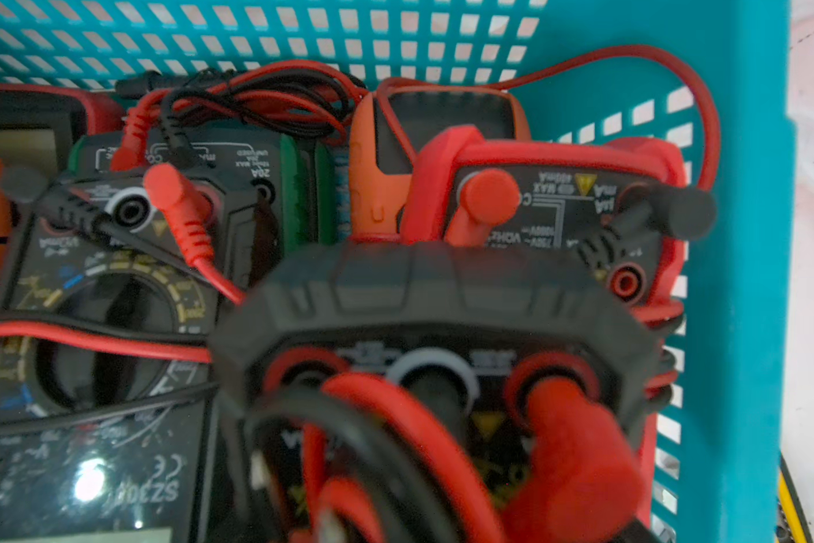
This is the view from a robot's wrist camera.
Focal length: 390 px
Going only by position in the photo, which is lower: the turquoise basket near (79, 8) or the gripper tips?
the gripper tips

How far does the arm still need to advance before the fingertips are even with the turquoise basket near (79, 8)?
~9.0 centimetres

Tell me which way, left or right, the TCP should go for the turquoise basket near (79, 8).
left

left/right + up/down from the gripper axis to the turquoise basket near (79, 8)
left: 11.8 centimetres / up: 10.3 centimetres

